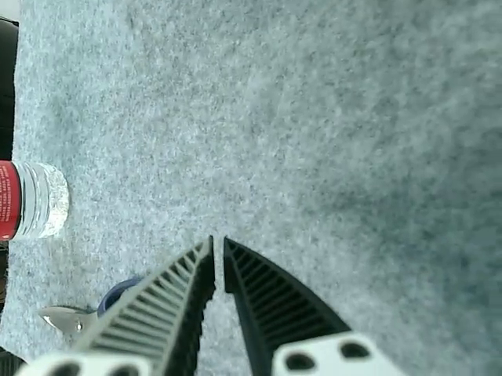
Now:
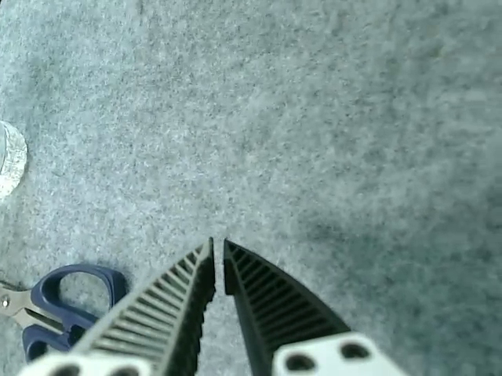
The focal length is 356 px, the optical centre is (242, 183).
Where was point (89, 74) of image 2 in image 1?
[102, 99]
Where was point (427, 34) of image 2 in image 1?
out of view
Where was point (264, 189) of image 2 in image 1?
[281, 168]
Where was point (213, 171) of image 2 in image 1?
[230, 163]
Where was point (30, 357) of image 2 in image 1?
hidden
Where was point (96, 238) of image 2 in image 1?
[141, 251]
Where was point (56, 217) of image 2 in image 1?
[103, 239]
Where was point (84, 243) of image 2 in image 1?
[131, 258]
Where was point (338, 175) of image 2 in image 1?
[351, 135]
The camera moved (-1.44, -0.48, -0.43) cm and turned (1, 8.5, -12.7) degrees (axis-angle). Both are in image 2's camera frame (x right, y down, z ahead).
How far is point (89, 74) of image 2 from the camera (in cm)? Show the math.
Match in image 1: (102, 99)
Lens distortion: small
Corrected for the turn = (102, 99) rotated by (-1, -8.5, 12.7) degrees = (62, 63)
Disparity in x = 62 - 89 = -27 px
Pixels from centre = 62 - 242 = -180 px
Depth = (focal length · move right - pixels from centre · move ahead) / disparity = (356 · (-1.44) - (-180) · (-0.43)) / (-27) = (-512.64 - 77.4) / (-27) = -590.04 / (-27) = 21.9 cm
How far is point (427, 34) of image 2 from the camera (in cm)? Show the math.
Match in image 1: out of view, so can't triangulate
Depth by eye ≈ 13.4 cm
